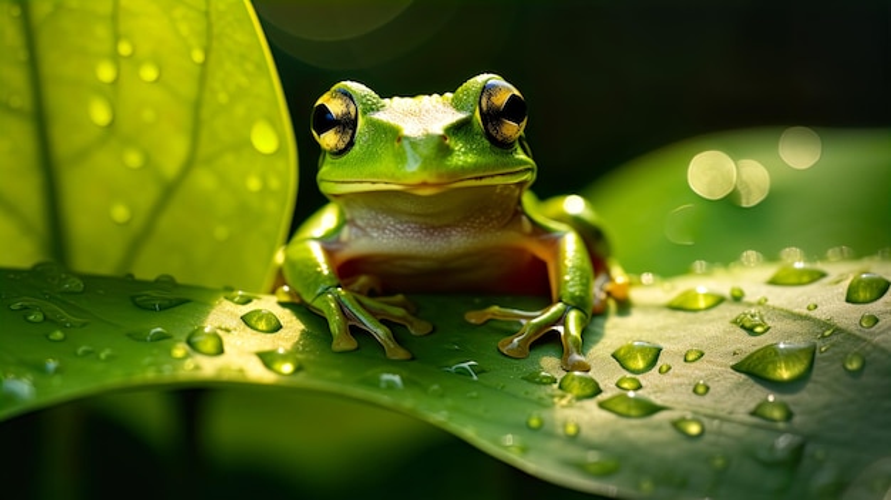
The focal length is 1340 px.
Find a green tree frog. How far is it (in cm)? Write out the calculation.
Location: (440, 220)
Opposite edges: (318, 171), (622, 294)
Apparent size = sqrt((622 - 318)**2 + (294 - 171)**2) = 328 px
Real size ~ 2.8 cm
Depth = focal length * real size / apparent size = 1340 * 2.8 / 328 = 11.4 cm
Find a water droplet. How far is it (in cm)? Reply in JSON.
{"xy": [779, 362], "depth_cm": 9.2}
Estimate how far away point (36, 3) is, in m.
0.11
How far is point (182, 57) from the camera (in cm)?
10.9
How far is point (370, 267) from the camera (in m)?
0.12
